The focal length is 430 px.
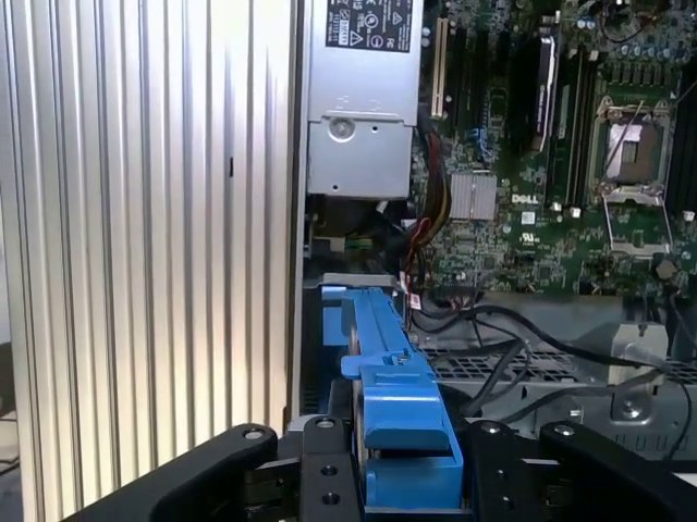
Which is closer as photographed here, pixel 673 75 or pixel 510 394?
pixel 510 394

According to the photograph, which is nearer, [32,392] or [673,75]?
[673,75]

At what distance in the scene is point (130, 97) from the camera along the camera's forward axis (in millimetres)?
434

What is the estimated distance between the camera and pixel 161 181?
443 millimetres

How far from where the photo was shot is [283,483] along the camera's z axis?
0.10m

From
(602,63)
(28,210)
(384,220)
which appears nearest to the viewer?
(384,220)

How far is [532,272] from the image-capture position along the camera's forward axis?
44.1 cm

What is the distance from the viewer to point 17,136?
445 millimetres

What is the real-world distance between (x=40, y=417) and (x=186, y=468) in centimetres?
49.2

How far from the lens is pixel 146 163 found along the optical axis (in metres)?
0.45

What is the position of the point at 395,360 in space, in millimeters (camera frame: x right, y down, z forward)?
(15, 29, 133)

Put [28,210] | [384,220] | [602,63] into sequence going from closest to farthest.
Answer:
[384,220] → [602,63] → [28,210]

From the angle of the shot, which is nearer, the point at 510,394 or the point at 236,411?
the point at 510,394

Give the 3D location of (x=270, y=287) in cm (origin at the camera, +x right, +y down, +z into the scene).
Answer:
(-8.2, 2.2, 45.8)

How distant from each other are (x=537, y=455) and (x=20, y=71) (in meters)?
0.56

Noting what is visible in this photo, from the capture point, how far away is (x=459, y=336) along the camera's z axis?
0.46m

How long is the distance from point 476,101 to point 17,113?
466mm

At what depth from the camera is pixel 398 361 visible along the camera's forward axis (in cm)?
13.2

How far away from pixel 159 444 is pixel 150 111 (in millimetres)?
357

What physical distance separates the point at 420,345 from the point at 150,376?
29.3 cm

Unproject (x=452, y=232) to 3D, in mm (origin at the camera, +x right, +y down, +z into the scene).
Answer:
(104, -35, 431)

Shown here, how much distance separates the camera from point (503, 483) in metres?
0.08

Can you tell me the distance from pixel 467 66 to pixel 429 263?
193mm
